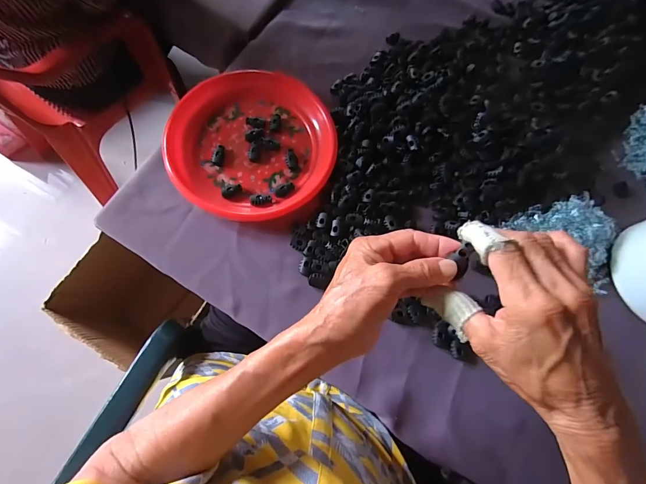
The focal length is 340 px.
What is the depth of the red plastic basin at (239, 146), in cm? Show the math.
Edge pixels: (161, 145), (338, 145)
True size ≈ 24.2 cm
Size in the image = 338 − 161 = 177 px
Distance from the camera = focal length × true size ÷ size in the image = 340 × 24.2 ÷ 177 = 46.5 cm
